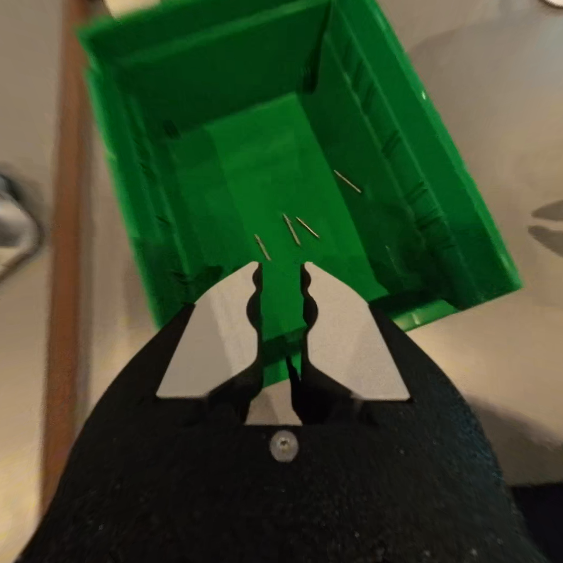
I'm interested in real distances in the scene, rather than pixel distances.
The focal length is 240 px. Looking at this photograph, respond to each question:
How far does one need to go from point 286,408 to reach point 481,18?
0.510 meters

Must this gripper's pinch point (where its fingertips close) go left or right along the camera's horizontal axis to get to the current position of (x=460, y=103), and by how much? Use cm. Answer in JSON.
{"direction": "right", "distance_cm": 20.7}

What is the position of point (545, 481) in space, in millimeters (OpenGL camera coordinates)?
(249, -188, -222)

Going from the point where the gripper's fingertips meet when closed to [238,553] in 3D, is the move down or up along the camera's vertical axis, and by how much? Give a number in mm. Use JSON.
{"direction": "down", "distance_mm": 52}

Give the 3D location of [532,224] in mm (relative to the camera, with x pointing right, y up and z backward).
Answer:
(269, 61, -253)

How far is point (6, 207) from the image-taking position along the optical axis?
20.6 centimetres

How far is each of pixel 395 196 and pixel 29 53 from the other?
408mm

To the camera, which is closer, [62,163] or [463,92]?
[62,163]

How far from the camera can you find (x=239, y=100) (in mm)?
257

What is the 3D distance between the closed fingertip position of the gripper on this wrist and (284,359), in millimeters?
83

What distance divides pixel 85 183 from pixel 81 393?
0.221 meters

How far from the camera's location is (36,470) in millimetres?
195

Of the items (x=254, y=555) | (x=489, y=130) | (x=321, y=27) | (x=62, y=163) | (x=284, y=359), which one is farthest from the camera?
(x=489, y=130)

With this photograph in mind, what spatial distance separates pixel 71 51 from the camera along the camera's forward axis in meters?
0.264

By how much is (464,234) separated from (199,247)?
227 millimetres

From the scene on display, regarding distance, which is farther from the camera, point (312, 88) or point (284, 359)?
point (312, 88)

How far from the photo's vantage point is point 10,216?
0.207 m

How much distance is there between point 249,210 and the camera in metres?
0.255

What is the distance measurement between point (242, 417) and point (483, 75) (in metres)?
0.465

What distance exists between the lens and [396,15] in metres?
0.291

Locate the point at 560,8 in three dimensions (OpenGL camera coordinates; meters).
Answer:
(0.340, 0.334, -0.289)

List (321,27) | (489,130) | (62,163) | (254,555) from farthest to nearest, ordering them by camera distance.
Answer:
(489,130) > (62,163) > (321,27) > (254,555)

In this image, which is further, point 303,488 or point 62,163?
point 62,163

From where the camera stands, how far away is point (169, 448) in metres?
0.049

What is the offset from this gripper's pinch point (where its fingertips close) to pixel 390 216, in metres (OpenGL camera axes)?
(0.102, 0.052, -0.079)

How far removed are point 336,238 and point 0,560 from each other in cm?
39.1

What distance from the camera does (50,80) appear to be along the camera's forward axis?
0.810 feet
